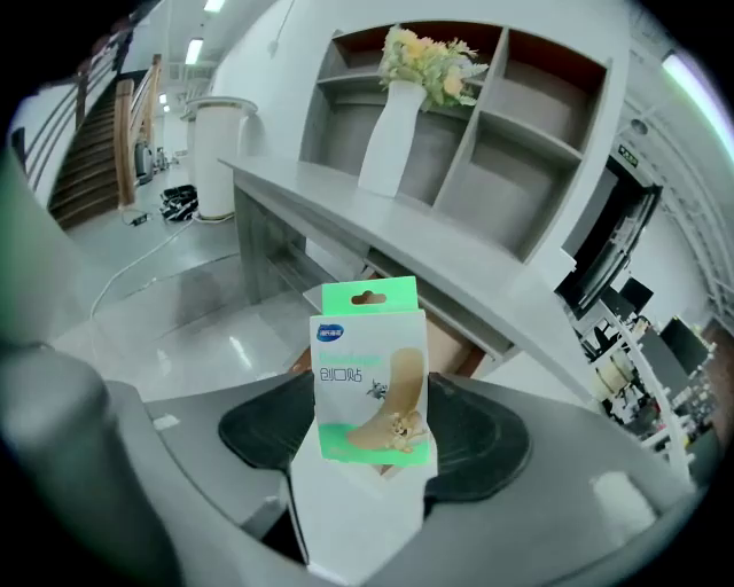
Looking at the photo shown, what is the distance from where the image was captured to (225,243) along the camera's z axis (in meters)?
0.743

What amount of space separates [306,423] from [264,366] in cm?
76.5

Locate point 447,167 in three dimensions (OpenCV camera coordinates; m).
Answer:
(0.229, -0.356, 0.419)

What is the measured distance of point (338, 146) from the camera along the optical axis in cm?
58.1

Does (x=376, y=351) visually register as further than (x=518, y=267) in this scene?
No

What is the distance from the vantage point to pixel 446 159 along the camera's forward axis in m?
0.411

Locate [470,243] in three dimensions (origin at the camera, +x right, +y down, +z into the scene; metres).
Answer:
(0.165, -0.075, 0.254)

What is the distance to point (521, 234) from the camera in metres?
0.369

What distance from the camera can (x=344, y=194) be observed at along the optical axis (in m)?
0.253

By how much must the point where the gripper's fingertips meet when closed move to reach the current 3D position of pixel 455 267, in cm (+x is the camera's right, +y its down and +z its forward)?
(9.0, -7.4, 4.9)

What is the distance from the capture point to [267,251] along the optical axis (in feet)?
2.398

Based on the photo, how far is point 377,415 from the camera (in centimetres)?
8.6

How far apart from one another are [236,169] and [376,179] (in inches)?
13.09

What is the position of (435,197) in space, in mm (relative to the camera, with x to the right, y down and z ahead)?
(202, -283, 477)

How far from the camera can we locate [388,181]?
321 millimetres

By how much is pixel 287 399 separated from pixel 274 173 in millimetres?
378

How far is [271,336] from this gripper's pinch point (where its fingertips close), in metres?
0.821

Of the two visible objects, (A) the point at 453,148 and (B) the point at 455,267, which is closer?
(B) the point at 455,267

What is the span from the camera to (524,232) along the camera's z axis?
14.23 inches

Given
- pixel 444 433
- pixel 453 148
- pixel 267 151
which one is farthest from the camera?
pixel 267 151

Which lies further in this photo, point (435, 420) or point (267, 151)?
point (267, 151)

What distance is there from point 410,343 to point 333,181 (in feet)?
1.156

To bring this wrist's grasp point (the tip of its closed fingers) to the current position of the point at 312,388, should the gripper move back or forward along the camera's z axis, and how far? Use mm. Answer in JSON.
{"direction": "back", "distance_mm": 19}

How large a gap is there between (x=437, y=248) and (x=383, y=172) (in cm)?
23.5

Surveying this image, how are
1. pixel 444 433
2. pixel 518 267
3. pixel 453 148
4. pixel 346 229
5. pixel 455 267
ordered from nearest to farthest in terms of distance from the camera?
pixel 444 433 < pixel 455 267 < pixel 346 229 < pixel 518 267 < pixel 453 148

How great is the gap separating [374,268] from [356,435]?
6.80 inches

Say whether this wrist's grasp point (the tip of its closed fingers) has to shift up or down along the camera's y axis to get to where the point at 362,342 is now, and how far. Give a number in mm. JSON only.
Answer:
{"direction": "up", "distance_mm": 24}
